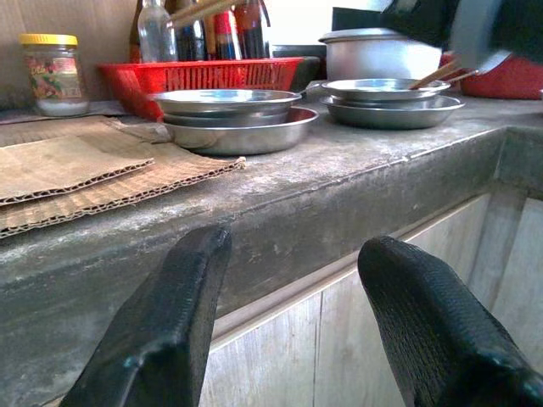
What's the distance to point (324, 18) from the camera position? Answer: 34.7 in
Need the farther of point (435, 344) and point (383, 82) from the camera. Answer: point (383, 82)
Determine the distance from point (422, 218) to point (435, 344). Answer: 12.0 in
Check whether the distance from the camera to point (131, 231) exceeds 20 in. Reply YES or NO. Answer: NO
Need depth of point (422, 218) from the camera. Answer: 13.5 in
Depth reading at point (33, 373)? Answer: 6.4 in
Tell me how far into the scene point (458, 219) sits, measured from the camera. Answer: 15.4 in
